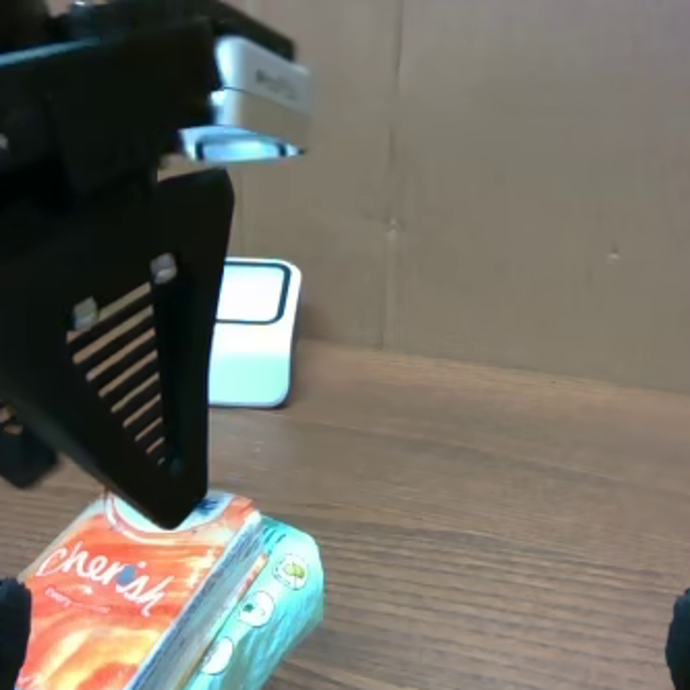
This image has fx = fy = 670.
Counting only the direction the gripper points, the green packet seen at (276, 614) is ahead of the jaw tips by 8 centimeters.
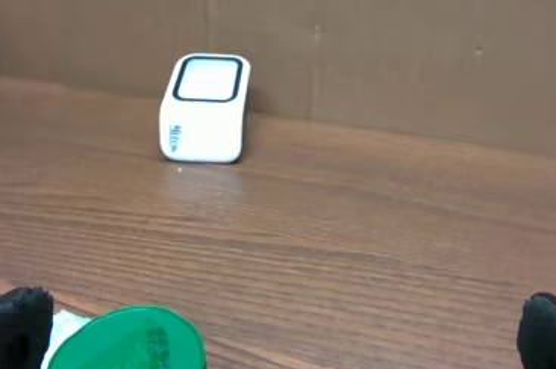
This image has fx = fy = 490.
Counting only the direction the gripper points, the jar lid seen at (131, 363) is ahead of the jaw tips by 8 centimeters.
